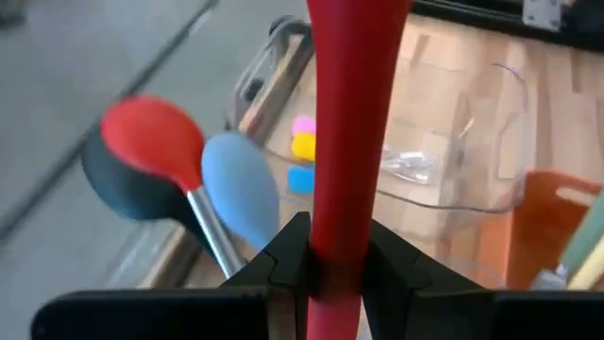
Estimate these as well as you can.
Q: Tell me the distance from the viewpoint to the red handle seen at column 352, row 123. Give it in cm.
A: 6.0
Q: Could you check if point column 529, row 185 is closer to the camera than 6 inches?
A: no
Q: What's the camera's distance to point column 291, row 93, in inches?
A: 16.7
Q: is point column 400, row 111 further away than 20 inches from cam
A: no
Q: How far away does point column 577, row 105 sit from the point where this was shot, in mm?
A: 406
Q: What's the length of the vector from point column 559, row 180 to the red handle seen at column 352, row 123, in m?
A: 0.300
